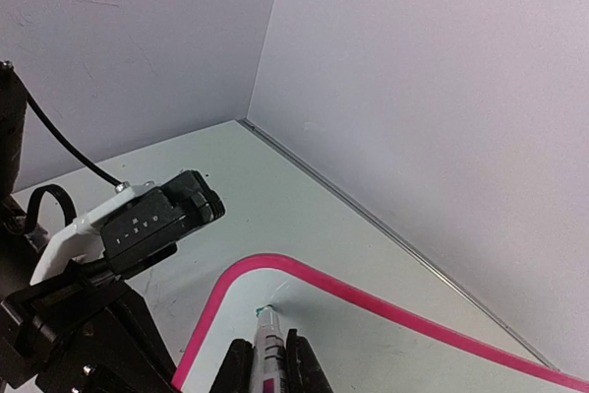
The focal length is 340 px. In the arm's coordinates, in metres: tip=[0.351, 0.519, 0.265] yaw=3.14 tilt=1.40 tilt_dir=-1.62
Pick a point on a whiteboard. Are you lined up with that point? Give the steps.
Whiteboard: pixel (373, 360)
Where the gripper would land, going straight down: (275, 351)
Error right in the picture ~ 0.050 m
Error up in the picture ~ 0.011 m, after correcting for the viewing angle (in raw pixels, the point is below the landing spot)
Picture right, in the arm's axes = (cos(yaw), sin(yaw)) = (cos(3.14), sin(3.14)) = (-1.000, 0.002)
Picture up, in the arm's axes = (-sin(yaw), cos(yaw)) = (-0.002, -1.000)
Move = error right * picture right + error up * picture up = 0.050 * (-1.000, 0.002) + 0.011 * (-0.002, -1.000) = (-0.050, -0.011) m
Target = tip + move = (0.351, 0.519) + (-0.050, -0.011) = (0.301, 0.508) m
Distance to move = sqrt((-0.050)**2 + (-0.011)**2) = 0.051 m
Lined up (within 0.02 m)? 0.051 >= 0.02, so no
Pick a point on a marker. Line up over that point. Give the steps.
Marker: pixel (267, 367)
Where the gripper would land, going straight down: (275, 351)
Error right in the picture ~ -0.006 m
Error up in the picture ~ -0.011 m
Picture right, in the arm's axes = (cos(yaw), sin(yaw)) = (cos(3.14), sin(3.14)) = (-1.000, 0.002)
Picture up, in the arm's axes = (-sin(yaw), cos(yaw)) = (-0.002, -1.000)
Move = error right * picture right + error up * picture up = -0.006 * (-1.000, 0.002) + (-0.011) * (-0.002, -1.000) = (0.006, 0.011) m
Target = tip + move = (0.351, 0.519) + (0.006, 0.011) = (0.357, 0.530) m
Distance to move = sqrt(0.006**2 + 0.011**2) = 0.013 m
Lined up before moving (within 0.02 m)? 0.013 < 0.02, so yes
